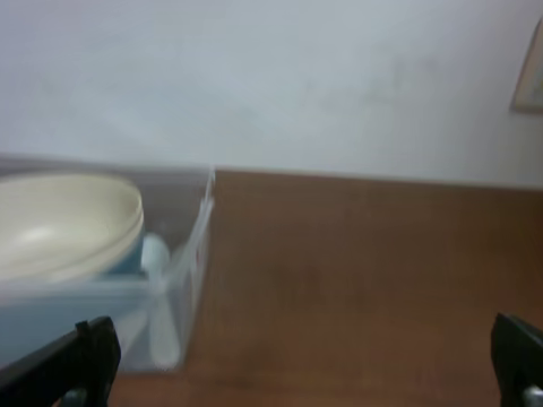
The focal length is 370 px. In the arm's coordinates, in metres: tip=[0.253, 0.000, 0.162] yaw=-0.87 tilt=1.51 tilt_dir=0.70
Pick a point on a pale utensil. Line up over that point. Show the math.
Pale utensil: pixel (162, 301)
Spot straight below the gripper: below the image
Error right in the image ≈ -0.081 m
Error up in the image ≈ 0.110 m
Image right, in the arm's axes = (cos(yaw), sin(yaw)) = (cos(-0.87), sin(-0.87)) = (0.645, -0.764)
Image up, in the arm's axes = (-sin(yaw), cos(yaw)) = (0.764, 0.645)
Move = error right × image right + error up × image up = -0.081 × (0.645, -0.764) + 0.110 × (0.764, 0.645) = (0.032, 0.133) m
New position = tip + move = (0.253, 0.000) + (0.032, 0.133) = (0.285, 0.133) m
Distance to move = √(0.032² + 0.133²) = 0.137 m
Lined up already (within 0.02 m)? 0.137 ≥ 0.02, so no
